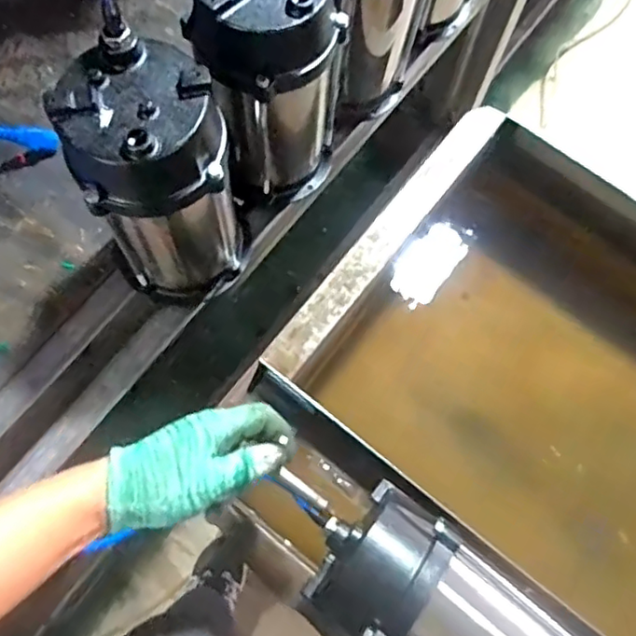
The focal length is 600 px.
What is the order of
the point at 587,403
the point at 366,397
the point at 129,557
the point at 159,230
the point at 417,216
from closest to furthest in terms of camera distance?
the point at 159,230, the point at 417,216, the point at 587,403, the point at 366,397, the point at 129,557

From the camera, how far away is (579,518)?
0.781 meters

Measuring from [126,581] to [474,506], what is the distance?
2.623ft

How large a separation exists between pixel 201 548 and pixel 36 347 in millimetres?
788

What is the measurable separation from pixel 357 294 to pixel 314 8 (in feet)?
0.966

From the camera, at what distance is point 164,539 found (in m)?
1.298

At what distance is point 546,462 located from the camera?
31.26 inches

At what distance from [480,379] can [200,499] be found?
515mm

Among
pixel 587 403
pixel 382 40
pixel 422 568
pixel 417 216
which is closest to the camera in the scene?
pixel 422 568

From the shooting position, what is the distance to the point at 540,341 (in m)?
0.817

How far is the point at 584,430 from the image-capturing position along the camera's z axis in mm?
789

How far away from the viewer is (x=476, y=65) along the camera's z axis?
1.219m

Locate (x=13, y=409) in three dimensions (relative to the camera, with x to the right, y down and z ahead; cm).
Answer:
(-30.2, 9.1, 59.9)

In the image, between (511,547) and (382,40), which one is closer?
(382,40)

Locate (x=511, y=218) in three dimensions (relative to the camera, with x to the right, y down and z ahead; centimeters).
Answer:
(27.6, -14.2, 85.2)

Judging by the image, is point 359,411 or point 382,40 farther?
point 359,411

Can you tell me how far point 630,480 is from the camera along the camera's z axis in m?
0.774

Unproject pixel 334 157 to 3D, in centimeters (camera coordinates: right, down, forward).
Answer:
(1.9, -19.0, 70.2)

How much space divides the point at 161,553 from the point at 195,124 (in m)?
1.090

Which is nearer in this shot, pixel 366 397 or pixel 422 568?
pixel 422 568

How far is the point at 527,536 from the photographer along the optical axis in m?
0.786

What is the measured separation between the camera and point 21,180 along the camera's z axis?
680 mm

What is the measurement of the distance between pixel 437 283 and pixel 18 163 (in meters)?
0.564
